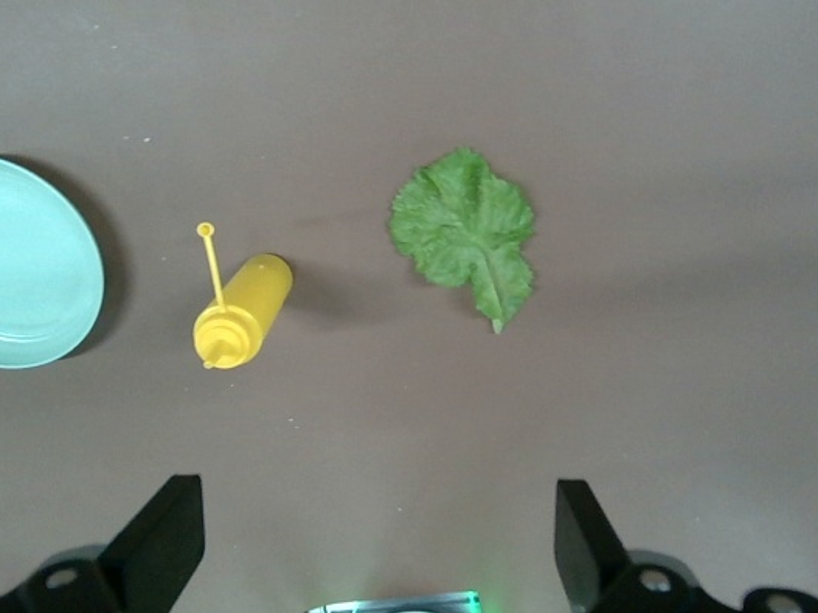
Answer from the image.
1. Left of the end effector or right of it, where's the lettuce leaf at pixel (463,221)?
The lettuce leaf at pixel (463,221)? right.
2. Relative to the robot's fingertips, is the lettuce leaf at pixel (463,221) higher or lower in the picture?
The lettuce leaf at pixel (463,221) is higher in the picture.
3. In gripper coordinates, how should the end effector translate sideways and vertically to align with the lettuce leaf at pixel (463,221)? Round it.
The gripper should go 0.05 m right and 0.06 m up.
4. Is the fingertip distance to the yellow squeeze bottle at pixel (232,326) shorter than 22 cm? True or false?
False
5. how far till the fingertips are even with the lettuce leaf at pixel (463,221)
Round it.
Roughly 0.37 m.
